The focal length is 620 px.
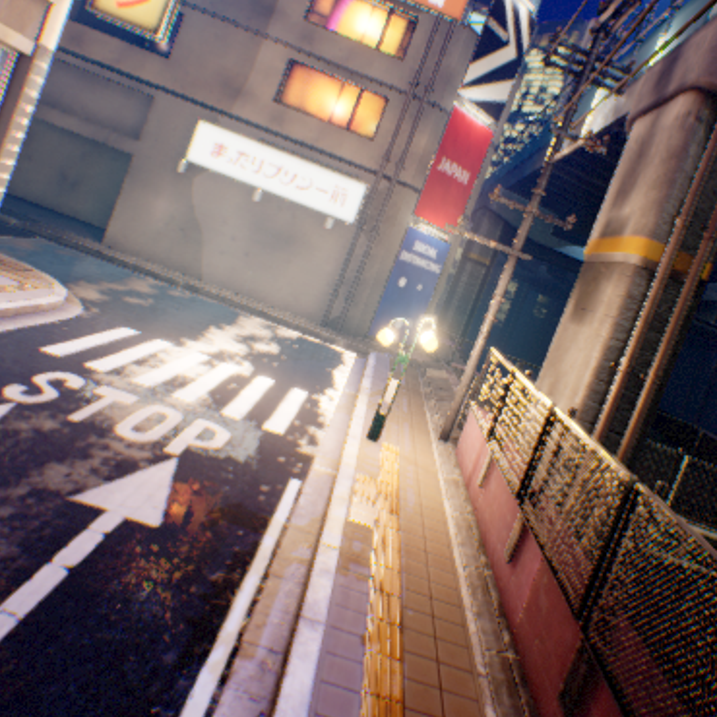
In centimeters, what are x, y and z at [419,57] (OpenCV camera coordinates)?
(219, -1069, 2082)

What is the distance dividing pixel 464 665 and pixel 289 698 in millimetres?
1780

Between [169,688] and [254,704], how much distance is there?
0.61 meters

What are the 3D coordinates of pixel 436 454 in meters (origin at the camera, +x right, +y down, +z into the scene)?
(1.54, 1.75, 11.83)

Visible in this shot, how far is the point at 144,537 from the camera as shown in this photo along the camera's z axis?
21.3ft

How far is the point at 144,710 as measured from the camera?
15.0 feet

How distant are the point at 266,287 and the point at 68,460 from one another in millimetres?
15464

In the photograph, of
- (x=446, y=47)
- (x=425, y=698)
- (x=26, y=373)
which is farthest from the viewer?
(x=446, y=47)

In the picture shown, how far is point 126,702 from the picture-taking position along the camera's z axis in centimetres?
459

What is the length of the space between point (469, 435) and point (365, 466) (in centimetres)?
253

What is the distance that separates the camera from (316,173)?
2150cm

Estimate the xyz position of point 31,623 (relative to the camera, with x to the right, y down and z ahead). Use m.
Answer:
(-2.29, 1.85, 5.01)

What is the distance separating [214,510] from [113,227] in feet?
58.0

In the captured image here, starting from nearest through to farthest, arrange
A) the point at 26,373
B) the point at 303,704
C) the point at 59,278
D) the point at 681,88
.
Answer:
the point at 303,704 < the point at 26,373 < the point at 681,88 < the point at 59,278

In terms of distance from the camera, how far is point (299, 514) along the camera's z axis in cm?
803

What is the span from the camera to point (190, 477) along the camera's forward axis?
26.4ft

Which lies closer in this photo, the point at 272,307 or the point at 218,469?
the point at 218,469

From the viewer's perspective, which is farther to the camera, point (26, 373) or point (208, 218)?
point (208, 218)

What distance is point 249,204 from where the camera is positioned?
22057mm

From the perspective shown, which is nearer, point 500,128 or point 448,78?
point 448,78

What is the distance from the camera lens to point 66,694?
14.8 ft

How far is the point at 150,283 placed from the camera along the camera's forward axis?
1962cm

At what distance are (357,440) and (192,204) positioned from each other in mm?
14346
